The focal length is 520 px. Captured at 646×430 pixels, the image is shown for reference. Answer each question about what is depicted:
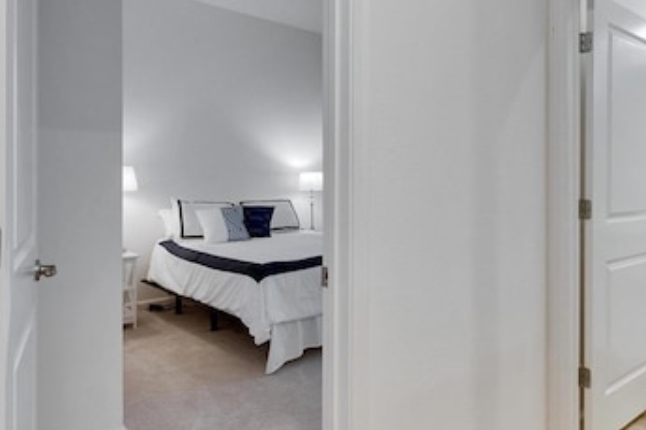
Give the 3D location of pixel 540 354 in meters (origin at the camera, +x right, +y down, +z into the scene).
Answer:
(0.88, 0.56, 2.06)

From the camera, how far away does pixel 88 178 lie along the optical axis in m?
2.34

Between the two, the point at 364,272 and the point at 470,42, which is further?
the point at 470,42

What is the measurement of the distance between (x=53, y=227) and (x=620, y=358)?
2454 mm

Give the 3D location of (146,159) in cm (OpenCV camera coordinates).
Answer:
(-160, -54, 512)

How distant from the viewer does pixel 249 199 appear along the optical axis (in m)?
5.87

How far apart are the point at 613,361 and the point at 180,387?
223cm

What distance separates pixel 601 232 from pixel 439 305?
94 centimetres

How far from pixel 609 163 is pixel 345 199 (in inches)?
54.5

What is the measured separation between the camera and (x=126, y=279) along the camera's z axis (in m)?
4.62

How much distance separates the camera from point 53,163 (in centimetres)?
224

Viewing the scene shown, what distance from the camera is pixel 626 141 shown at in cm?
219

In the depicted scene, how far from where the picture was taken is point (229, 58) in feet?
18.3

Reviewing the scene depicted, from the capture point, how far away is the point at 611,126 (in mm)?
2109

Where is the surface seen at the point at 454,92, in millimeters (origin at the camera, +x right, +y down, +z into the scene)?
(428, -398, 1628)

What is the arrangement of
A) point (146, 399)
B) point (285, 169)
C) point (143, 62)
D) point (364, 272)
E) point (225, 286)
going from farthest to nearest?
point (285, 169) → point (143, 62) → point (225, 286) → point (146, 399) → point (364, 272)

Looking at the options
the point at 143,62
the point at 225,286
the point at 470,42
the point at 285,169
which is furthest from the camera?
the point at 285,169

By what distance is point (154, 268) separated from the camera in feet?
16.0

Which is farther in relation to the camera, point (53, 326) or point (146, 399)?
point (146, 399)

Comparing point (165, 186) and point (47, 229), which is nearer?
point (47, 229)

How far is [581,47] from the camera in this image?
2.00 m

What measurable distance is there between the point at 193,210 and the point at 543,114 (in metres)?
3.75

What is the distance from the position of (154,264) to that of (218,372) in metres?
1.88
